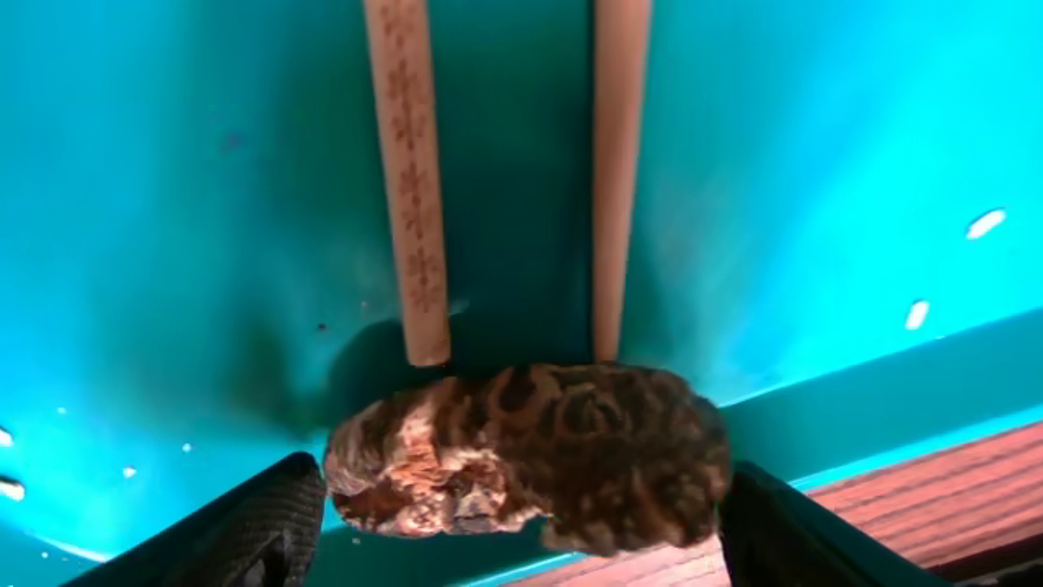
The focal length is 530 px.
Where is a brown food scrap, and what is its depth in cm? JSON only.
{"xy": [584, 445], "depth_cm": 8.0}
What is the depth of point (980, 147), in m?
0.09
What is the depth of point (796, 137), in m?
0.08
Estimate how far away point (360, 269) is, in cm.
8.4
